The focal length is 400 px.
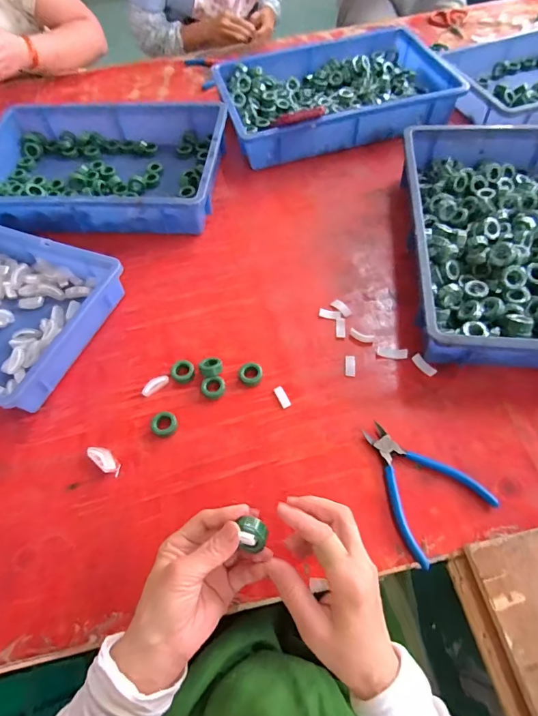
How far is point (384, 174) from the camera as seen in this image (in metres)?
0.72

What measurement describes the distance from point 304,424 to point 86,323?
32.6cm

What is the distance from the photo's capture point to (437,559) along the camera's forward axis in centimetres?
41.8

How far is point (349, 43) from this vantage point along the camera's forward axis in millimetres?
865

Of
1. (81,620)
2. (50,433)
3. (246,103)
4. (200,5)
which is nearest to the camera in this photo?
(81,620)

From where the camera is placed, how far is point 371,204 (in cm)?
68.4

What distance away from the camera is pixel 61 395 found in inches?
21.15

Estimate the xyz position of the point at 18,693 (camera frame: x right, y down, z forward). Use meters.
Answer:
(-0.407, 0.547, 0.656)

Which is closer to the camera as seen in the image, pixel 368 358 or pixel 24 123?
pixel 368 358

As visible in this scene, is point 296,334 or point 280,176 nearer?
point 296,334

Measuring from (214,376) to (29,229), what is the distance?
42.7 cm

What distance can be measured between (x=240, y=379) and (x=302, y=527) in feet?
0.79

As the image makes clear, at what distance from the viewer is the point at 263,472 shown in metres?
0.47

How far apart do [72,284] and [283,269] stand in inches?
12.84

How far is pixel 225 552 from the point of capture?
0.33 meters

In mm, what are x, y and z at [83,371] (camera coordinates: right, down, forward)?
(-254, 18, 553)

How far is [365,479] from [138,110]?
30.74 inches

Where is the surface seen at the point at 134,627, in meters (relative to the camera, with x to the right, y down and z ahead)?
(-0.105, 0.211, 0.315)

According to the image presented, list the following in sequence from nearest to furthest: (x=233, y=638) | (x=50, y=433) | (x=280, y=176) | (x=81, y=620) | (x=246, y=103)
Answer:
(x=81, y=620) < (x=233, y=638) < (x=50, y=433) < (x=280, y=176) < (x=246, y=103)

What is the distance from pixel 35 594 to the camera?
423 mm

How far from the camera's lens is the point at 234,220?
68.4cm

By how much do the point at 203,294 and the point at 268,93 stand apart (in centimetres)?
52.0

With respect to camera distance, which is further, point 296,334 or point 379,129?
point 379,129
